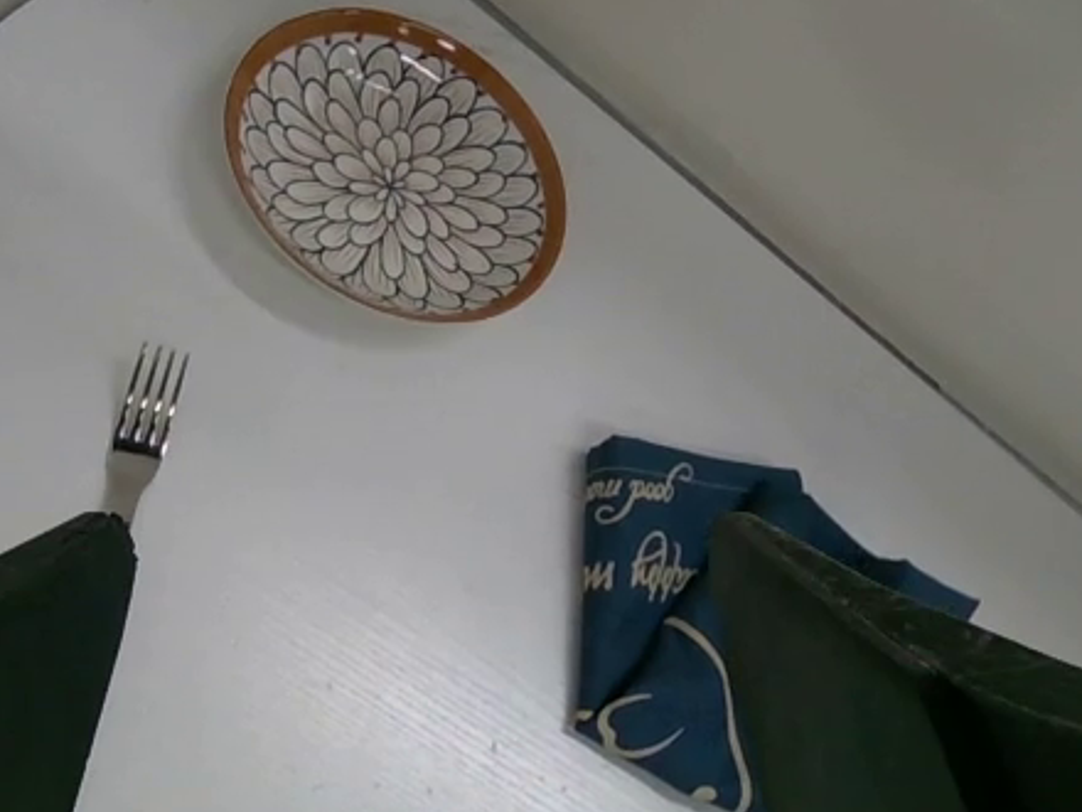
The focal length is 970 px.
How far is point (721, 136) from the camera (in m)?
0.67
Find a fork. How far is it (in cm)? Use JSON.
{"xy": [138, 449], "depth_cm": 44.8}
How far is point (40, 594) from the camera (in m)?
0.12
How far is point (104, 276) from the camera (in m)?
0.47
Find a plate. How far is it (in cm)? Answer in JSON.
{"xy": [389, 156], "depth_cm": 56.6}
